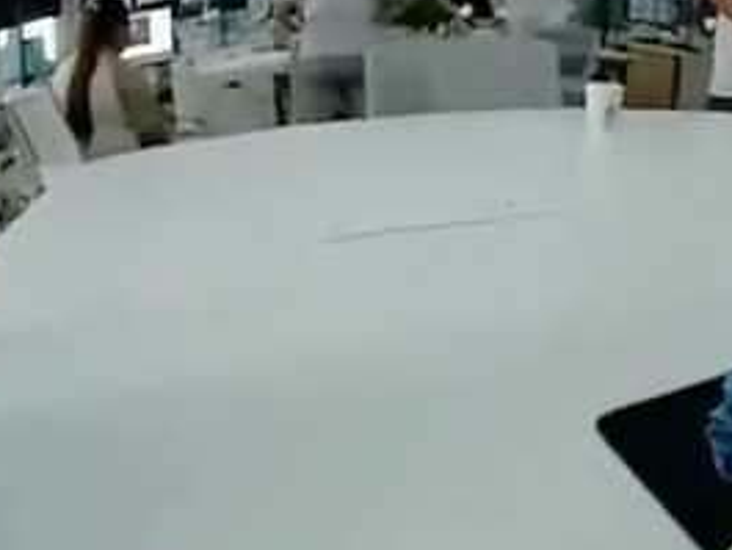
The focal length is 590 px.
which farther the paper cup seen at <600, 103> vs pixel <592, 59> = pixel <592, 59>
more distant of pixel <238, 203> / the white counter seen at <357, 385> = pixel <238, 203>
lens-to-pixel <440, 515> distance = 10.7 inches
